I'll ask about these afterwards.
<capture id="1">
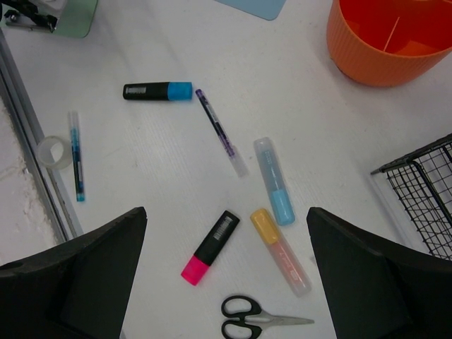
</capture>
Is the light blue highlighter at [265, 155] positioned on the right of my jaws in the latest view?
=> yes
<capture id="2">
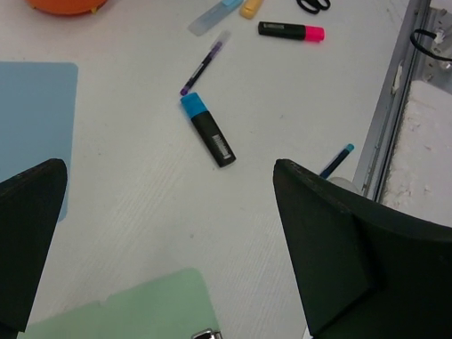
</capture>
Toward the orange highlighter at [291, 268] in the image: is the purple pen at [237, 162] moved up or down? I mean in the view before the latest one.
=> down
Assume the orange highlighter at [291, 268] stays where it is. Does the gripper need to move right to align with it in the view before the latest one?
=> yes
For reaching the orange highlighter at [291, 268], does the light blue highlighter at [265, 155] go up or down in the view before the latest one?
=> down
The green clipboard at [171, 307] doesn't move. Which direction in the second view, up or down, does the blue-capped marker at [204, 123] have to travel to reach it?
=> down
